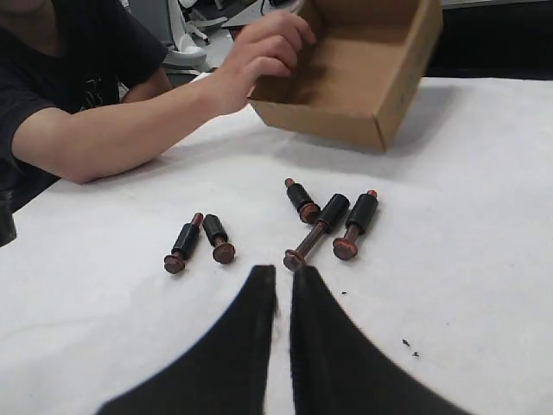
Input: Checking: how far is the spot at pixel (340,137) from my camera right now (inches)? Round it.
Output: 16 inches
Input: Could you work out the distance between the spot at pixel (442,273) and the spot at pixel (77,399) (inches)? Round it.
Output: 11 inches
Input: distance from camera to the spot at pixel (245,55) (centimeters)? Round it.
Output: 45 centimeters
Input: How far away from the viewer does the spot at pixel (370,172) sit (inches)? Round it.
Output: 16 inches
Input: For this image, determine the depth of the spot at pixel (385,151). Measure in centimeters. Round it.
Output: 42 centimeters
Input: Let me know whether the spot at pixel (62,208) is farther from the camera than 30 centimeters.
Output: yes
